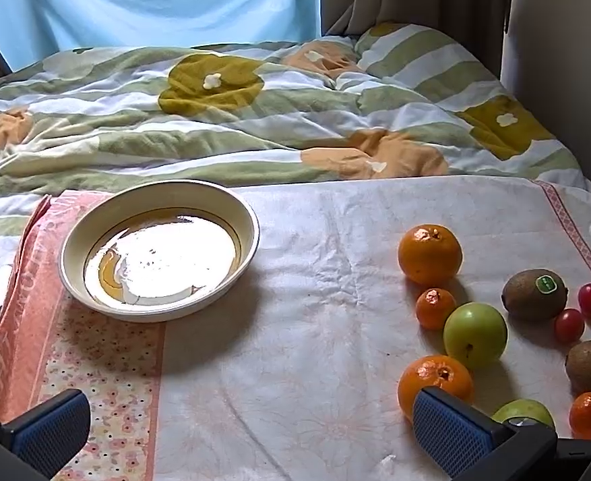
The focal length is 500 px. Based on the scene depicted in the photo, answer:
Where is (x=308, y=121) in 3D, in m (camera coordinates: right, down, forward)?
(0.029, -0.248, 1.028)

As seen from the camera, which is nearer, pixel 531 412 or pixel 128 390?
pixel 531 412

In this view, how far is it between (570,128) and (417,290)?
1.06 metres

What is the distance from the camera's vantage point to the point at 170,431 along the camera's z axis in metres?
0.35

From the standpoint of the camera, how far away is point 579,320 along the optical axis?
0.40 meters

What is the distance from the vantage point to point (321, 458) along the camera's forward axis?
1.106 ft

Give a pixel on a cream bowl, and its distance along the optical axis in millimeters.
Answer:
(246, 222), 496 millimeters

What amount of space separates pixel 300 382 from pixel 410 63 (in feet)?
3.55

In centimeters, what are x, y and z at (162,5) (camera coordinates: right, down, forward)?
(-43.2, -80.1, 152.8)

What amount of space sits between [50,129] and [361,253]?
2.927 ft

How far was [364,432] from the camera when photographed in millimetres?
353

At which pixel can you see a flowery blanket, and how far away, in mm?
(192,115), 1090 mm

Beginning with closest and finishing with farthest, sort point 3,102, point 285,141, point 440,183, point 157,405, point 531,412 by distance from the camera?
1. point 531,412
2. point 157,405
3. point 440,183
4. point 285,141
5. point 3,102

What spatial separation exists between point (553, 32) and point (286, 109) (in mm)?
843

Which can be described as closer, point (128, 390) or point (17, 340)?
point (128, 390)

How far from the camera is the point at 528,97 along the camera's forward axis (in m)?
1.42

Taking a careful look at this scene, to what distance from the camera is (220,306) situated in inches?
17.65

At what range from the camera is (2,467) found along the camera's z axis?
70 millimetres

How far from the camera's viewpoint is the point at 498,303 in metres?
0.45
